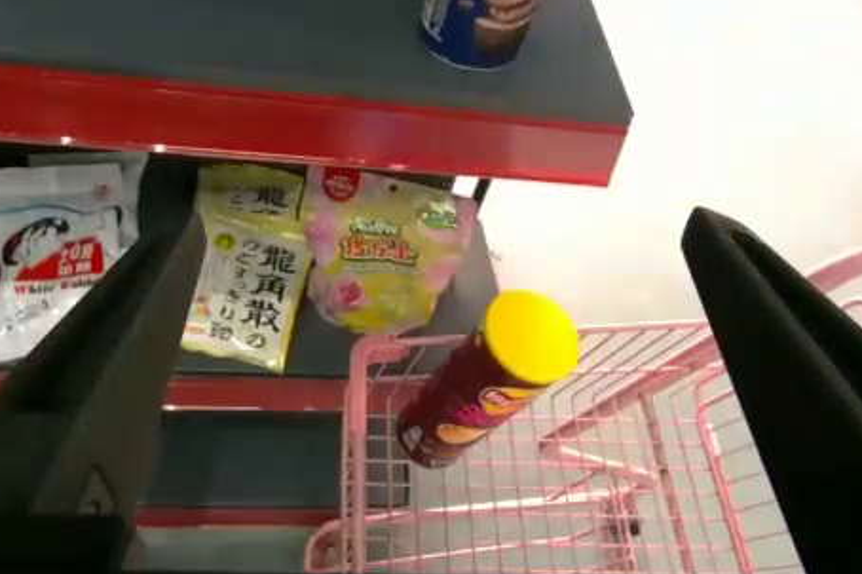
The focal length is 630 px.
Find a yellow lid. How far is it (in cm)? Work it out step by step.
Location: (532, 337)
Endpoints: (498, 295), (562, 375)
Span in pixels = sqrt((562 - 498)**2 + (375 - 295)**2) = 102 px
Physical span ~ 6.7 cm
Distance from the camera = focal length * physical span / span in pixels = 630 * 6.7 / 102 = 41.4 cm
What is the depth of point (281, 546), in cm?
101.7
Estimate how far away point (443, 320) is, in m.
0.759
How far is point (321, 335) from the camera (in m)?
0.715
